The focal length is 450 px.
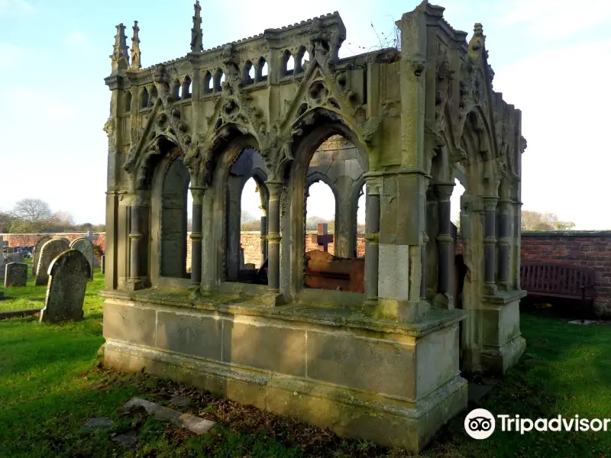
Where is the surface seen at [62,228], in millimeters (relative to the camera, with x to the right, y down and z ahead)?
(-27270, -46, 49788)

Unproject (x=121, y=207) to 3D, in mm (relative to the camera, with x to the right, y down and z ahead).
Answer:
(-2952, -350, 7163)

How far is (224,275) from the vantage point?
648 cm

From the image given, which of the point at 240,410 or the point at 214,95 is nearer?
the point at 240,410

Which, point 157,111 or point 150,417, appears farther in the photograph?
point 157,111

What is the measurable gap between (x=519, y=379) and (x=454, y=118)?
3.85 meters

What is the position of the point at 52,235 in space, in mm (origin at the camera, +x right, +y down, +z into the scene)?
(-18594, 474, 32596)

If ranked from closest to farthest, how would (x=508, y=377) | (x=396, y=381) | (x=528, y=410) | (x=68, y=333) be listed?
(x=396, y=381), (x=528, y=410), (x=508, y=377), (x=68, y=333)

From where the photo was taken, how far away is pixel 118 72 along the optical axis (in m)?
7.23

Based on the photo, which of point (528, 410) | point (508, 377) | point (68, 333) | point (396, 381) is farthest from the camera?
point (68, 333)

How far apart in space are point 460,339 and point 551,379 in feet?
4.23

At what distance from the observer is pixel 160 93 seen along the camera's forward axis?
6.67 metres

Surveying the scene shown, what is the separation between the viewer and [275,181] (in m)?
5.52

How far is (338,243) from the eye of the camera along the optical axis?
36.3ft

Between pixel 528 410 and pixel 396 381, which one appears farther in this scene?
pixel 528 410

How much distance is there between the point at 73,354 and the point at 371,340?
5.52 m

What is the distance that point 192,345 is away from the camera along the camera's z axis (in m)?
6.14

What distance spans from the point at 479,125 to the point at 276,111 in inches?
119

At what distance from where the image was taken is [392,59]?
495cm

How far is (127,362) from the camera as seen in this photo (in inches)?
264

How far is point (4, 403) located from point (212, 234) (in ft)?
10.7

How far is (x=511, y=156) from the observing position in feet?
25.1

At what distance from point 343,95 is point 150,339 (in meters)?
4.41
